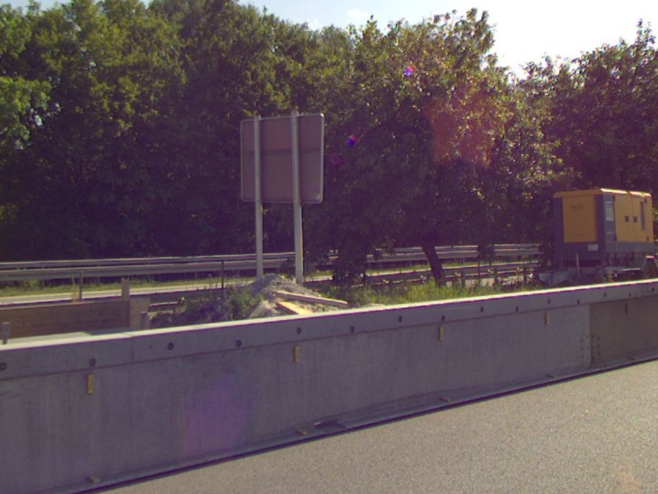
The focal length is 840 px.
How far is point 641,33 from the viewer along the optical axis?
21846 mm

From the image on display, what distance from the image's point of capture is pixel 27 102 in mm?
27590

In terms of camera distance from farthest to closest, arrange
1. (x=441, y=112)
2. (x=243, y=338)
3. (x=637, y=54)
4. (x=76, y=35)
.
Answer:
(x=76, y=35) > (x=637, y=54) > (x=441, y=112) > (x=243, y=338)

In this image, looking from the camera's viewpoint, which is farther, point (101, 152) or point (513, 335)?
point (101, 152)

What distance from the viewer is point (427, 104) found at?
1556 cm

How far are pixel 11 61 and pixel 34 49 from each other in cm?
95

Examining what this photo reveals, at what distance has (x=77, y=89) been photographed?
101 feet

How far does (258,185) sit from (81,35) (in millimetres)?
22129

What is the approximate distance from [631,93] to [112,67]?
754 inches

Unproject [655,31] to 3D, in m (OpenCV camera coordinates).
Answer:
(8.28, -5.29, 21.61)

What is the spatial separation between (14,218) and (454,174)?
21.3m

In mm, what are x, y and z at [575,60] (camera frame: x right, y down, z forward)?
(6671, -4906, 23032)

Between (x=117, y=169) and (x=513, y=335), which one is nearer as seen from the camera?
(x=513, y=335)

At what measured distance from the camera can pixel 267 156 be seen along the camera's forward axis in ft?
42.5

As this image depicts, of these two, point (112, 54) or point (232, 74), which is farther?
point (232, 74)

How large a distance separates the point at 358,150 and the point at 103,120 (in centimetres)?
1764

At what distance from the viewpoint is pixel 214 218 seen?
3689 centimetres

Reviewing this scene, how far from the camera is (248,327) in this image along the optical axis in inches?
434

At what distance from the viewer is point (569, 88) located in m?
23.7

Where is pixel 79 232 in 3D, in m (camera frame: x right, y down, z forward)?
(-9.65, -0.55, 31.81)

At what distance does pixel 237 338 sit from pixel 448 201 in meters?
8.01

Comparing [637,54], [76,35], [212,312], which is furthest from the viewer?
[76,35]

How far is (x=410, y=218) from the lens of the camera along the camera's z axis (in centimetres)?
1758
